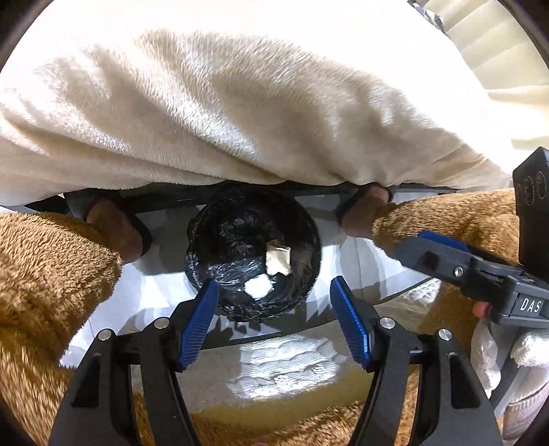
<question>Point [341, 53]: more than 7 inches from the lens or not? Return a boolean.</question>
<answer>false</answer>
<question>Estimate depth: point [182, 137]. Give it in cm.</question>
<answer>10.3 centimeters</answer>
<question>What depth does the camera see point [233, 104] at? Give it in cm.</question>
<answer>9.3 centimeters</answer>
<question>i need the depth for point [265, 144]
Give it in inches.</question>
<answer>5.2 inches</answer>
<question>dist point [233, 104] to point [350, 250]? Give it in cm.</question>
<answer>56.9 centimeters</answer>
